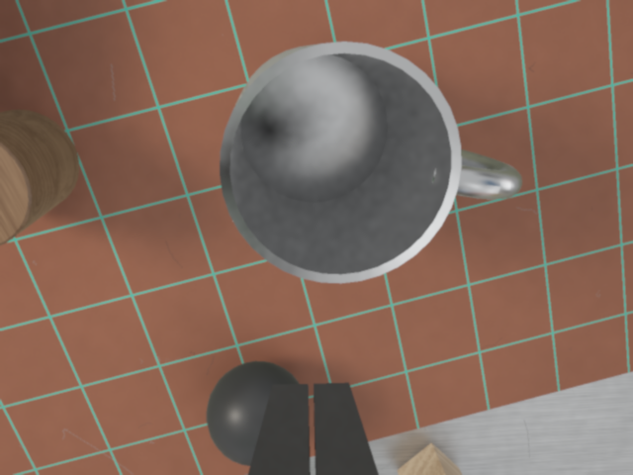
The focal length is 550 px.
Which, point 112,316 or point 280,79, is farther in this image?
point 112,316

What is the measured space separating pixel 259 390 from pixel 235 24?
159 mm

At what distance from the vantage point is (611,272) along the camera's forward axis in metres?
0.29

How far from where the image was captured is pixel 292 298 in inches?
10.82

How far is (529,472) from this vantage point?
325 mm

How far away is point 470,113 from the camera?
25.4 centimetres

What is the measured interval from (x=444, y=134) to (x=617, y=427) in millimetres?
249

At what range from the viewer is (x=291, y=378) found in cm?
26.2

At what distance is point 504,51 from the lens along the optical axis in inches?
9.72

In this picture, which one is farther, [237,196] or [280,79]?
[280,79]

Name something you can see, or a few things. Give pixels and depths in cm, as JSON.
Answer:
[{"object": "ball", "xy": [242, 407], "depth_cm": 24.4}, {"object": "mug", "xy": [346, 162], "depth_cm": 25.2}]

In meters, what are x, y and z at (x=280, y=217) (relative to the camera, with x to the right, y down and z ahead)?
(-0.014, -0.008, 0.215)

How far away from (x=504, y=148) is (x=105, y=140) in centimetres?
18.2

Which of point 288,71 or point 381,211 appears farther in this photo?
point 288,71

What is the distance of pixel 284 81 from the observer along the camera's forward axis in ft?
0.78

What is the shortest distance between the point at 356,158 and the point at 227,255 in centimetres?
7.6

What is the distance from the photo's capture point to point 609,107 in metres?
0.26

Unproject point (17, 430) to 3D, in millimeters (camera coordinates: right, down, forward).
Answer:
(-153, 99, 284)
